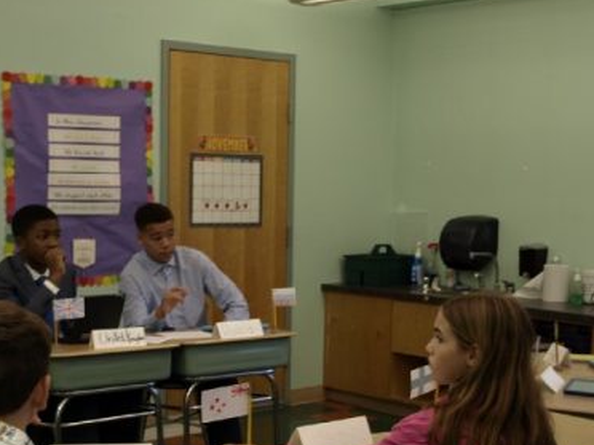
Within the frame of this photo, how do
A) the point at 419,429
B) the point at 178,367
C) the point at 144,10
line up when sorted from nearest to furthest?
1. the point at 419,429
2. the point at 178,367
3. the point at 144,10

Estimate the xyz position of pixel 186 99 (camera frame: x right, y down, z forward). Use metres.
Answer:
(-0.64, -0.70, 6.35)

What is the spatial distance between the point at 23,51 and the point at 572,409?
3.37 metres

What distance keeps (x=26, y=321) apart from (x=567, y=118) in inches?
198

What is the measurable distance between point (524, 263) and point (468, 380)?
425 centimetres

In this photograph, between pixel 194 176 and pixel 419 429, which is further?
pixel 194 176

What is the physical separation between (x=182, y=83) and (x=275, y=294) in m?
1.68

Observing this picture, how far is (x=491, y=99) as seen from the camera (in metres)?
6.87

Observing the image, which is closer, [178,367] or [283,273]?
[178,367]

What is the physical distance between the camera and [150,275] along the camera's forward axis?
5208 millimetres

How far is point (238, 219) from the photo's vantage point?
261 inches

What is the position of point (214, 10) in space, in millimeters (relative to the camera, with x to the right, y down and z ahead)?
(-479, -1222, 6456)

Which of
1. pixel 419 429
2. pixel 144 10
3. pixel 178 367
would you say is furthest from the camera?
pixel 144 10

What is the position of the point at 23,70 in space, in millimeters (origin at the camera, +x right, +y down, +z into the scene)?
(-1403, -776, 5630)

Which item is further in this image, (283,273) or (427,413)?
(283,273)

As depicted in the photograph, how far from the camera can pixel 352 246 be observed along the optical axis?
7298mm

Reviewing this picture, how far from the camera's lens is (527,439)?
92.4 inches

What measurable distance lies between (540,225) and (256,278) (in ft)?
5.64

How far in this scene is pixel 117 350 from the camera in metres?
4.36

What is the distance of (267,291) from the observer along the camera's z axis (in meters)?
6.80

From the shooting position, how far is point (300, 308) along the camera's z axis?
7011 millimetres

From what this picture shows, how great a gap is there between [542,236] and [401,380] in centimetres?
121

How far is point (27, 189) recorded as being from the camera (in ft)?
18.5
